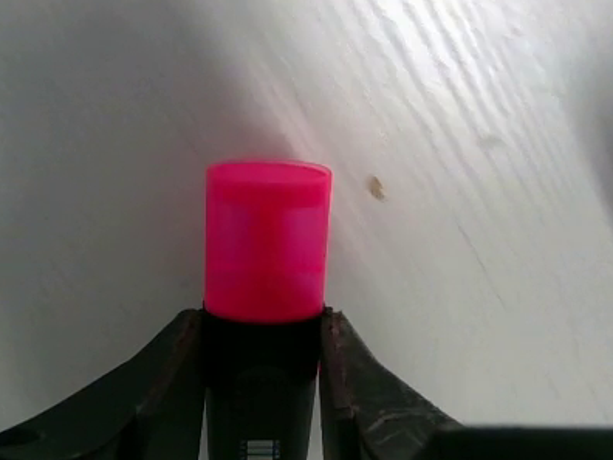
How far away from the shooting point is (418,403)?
8.8 centimetres

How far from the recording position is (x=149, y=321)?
0.532 feet

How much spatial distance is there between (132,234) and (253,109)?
1.73 inches

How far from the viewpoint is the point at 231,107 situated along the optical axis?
0.142 metres

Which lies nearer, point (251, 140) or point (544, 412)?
point (251, 140)

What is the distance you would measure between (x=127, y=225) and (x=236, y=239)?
40mm

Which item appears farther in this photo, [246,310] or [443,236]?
[443,236]

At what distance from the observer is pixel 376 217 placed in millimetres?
156

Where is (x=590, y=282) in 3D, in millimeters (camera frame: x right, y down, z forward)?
(78, 14, 168)

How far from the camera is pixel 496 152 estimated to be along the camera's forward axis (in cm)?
15.1

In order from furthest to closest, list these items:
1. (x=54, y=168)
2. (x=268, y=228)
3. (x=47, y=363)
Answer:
(x=47, y=363)
(x=54, y=168)
(x=268, y=228)

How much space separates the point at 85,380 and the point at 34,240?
43mm

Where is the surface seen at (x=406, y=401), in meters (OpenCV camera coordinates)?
(0.015, 0.025, 0.088)

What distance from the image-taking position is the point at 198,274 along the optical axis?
6.22 inches

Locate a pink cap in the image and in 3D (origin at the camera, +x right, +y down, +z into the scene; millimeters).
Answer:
(267, 239), at (-8, 2, 125)

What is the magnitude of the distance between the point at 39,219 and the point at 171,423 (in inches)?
3.30

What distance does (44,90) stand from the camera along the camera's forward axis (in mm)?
138

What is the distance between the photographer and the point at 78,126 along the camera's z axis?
5.56 inches
